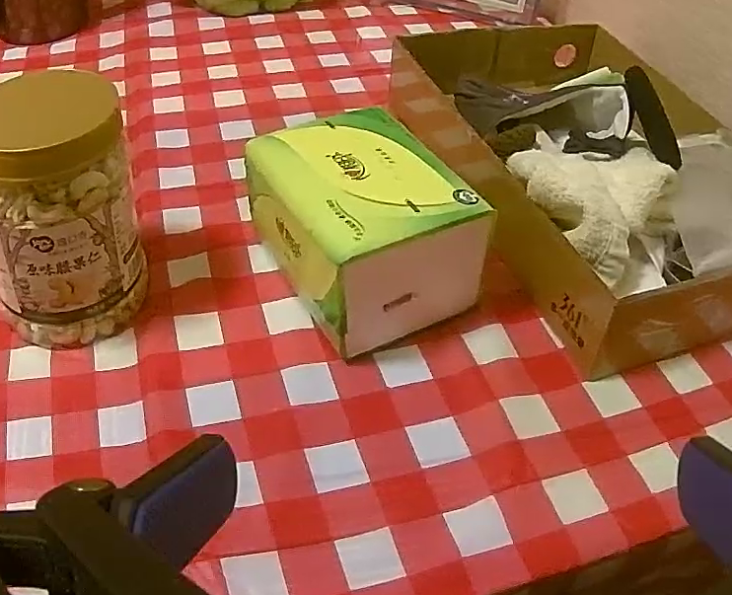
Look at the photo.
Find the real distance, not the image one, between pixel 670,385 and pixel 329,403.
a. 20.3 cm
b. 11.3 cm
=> a. 20.3 cm
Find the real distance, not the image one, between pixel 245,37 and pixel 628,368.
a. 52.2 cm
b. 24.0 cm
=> a. 52.2 cm
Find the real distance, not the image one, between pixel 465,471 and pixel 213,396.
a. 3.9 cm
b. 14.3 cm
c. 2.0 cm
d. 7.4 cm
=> b. 14.3 cm
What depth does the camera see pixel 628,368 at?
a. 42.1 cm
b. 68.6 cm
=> a. 42.1 cm
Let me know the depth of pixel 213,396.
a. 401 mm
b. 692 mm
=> a. 401 mm
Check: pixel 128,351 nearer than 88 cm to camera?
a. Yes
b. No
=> a. Yes
